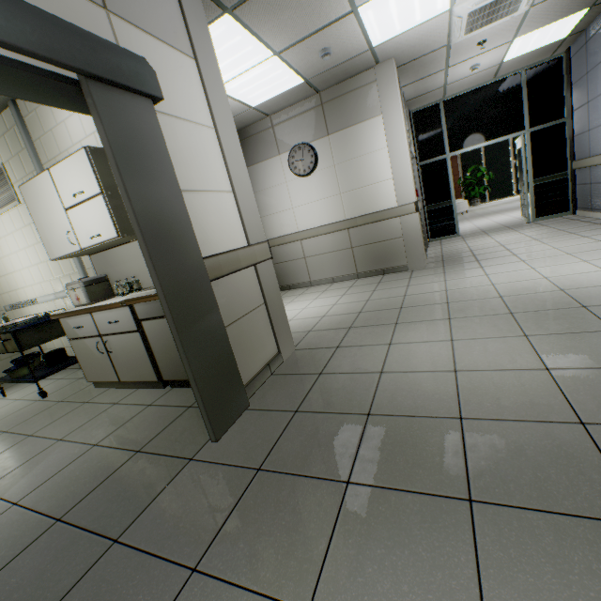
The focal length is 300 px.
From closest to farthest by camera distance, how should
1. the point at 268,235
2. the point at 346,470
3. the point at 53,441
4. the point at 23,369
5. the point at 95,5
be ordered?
1. the point at 346,470
2. the point at 95,5
3. the point at 53,441
4. the point at 23,369
5. the point at 268,235

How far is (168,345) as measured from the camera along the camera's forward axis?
2723 millimetres

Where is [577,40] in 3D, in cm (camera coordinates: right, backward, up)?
(519, -564, 487)

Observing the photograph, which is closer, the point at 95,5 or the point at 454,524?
the point at 454,524

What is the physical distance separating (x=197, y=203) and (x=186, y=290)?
0.70 meters

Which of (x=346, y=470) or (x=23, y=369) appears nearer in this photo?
(x=346, y=470)

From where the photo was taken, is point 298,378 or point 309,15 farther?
point 309,15

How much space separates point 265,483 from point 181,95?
2568mm

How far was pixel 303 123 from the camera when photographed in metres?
5.37

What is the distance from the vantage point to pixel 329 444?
1668 millimetres

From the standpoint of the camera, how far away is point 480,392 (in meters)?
1.77

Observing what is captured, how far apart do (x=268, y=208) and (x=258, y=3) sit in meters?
3.43

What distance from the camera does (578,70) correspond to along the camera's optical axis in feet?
18.8

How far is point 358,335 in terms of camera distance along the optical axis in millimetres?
3074

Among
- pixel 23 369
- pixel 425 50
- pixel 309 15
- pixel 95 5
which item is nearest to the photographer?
pixel 95 5

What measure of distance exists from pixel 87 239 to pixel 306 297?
3335mm

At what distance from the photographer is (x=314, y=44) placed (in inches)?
146

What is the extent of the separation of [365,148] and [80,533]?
564cm

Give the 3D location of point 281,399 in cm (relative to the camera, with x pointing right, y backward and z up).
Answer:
(-14, -225, -74)

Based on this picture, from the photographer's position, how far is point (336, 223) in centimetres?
563

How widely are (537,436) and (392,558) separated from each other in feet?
2.91

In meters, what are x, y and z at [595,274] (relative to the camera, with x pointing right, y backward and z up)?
(3.02, -3.07, 0.26)

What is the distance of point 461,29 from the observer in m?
4.14
